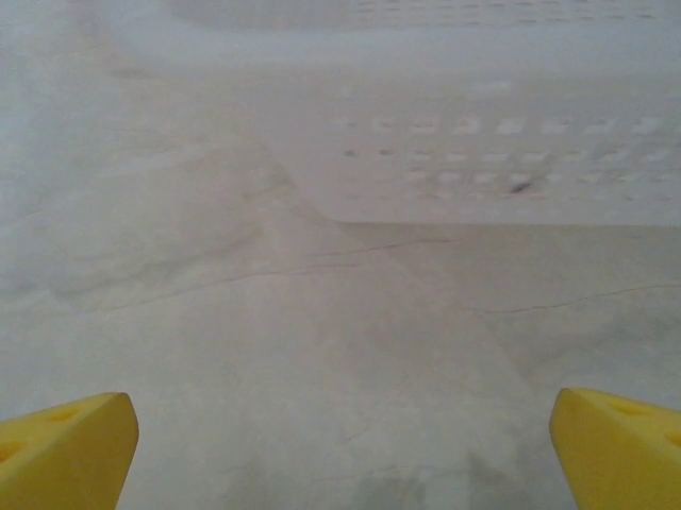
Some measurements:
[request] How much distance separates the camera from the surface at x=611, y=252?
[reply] About 165 mm from the camera.
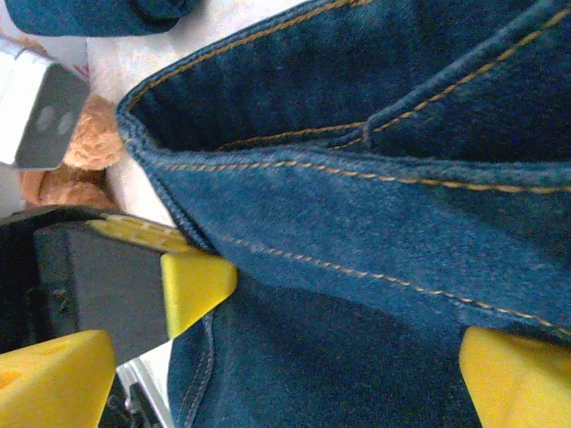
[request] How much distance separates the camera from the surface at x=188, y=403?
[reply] About 172 mm from the camera.
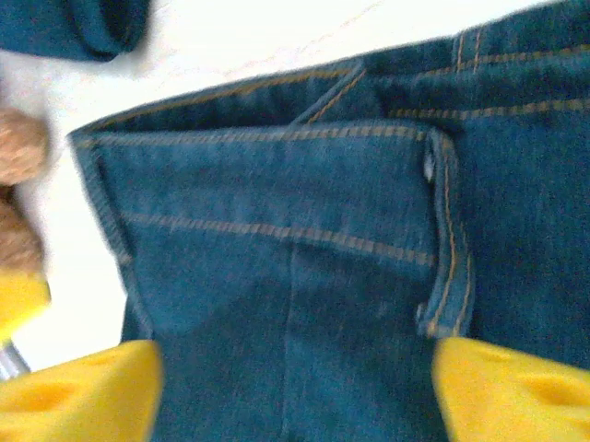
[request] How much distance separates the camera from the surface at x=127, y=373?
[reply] About 76 mm from the camera.
